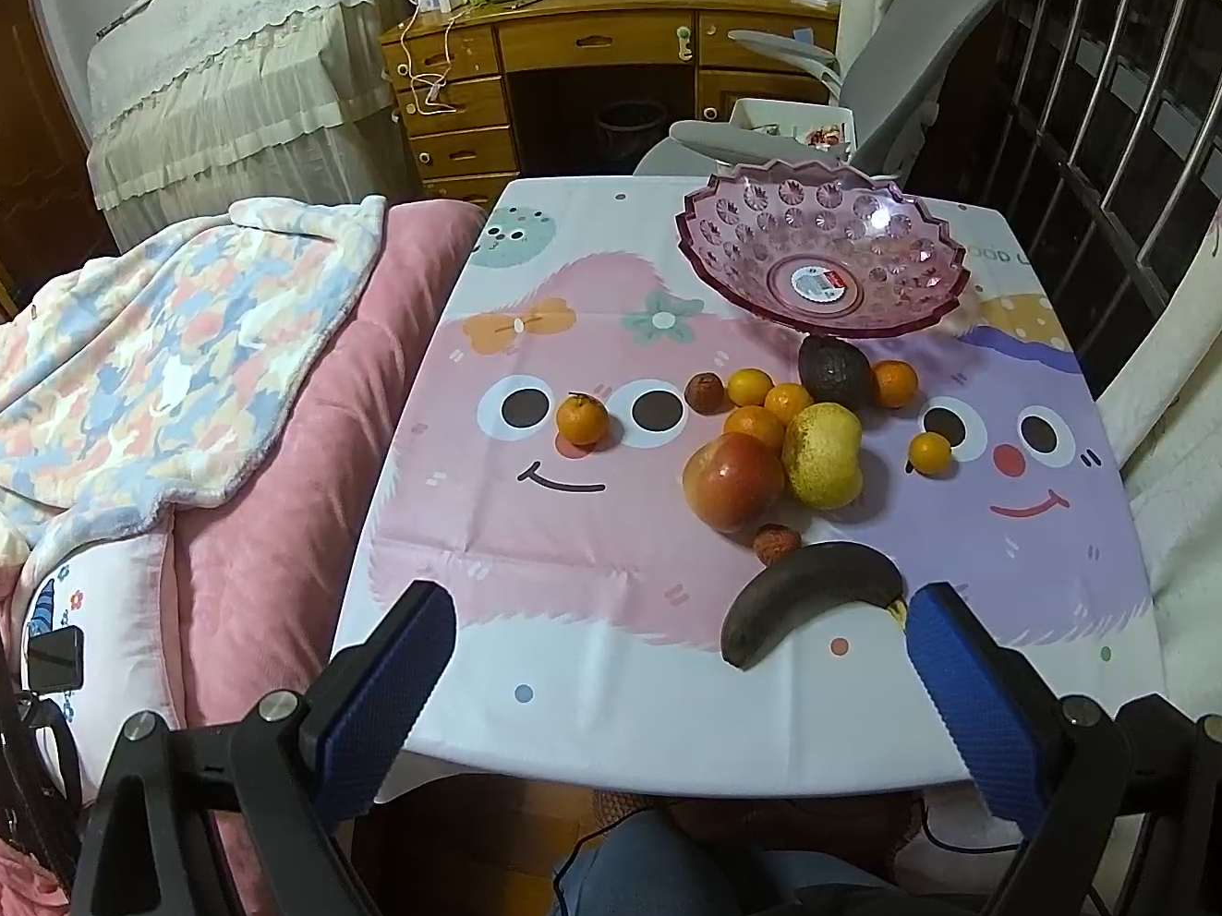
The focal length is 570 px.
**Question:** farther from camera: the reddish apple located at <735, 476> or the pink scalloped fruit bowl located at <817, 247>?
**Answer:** the pink scalloped fruit bowl

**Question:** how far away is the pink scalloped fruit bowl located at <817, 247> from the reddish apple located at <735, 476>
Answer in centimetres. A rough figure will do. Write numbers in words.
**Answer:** thirty-three centimetres

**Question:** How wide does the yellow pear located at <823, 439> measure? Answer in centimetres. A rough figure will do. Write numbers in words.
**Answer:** five centimetres

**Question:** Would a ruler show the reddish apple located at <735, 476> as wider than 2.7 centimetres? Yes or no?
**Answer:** yes

